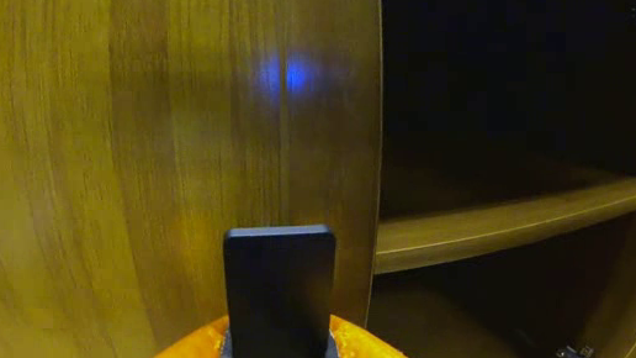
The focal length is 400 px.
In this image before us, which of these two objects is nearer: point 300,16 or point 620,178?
point 300,16

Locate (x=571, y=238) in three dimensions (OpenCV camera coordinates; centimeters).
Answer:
(24.6, 7.1, 32.2)

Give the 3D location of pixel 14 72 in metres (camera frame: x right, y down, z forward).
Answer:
(-0.098, -0.037, 0.096)

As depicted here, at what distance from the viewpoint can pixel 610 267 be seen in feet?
0.898

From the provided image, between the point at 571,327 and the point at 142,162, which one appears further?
the point at 571,327

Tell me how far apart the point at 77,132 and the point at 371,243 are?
114 millimetres

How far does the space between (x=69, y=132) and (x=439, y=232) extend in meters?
0.153

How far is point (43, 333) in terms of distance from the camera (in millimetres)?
130

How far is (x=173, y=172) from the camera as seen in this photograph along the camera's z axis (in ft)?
0.404

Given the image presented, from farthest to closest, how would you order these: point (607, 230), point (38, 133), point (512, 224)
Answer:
point (607, 230), point (512, 224), point (38, 133)

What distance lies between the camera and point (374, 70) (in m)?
0.126

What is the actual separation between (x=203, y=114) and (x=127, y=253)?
0.209 feet

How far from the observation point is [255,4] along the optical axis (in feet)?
0.367

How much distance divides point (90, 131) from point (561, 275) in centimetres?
41.2

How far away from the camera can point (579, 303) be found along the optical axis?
0.308 metres

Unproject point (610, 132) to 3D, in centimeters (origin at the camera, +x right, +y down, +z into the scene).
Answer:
(26.2, -3.9, 27.8)

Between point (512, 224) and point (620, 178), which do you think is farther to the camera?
point (620, 178)

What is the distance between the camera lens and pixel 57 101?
10.4 cm

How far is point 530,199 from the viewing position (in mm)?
205

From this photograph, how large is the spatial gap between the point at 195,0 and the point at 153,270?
10.8cm

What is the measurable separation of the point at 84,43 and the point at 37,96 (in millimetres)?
25

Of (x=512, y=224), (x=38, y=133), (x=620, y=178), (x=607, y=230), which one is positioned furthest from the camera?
(x=607, y=230)

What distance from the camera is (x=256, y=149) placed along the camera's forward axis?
129mm
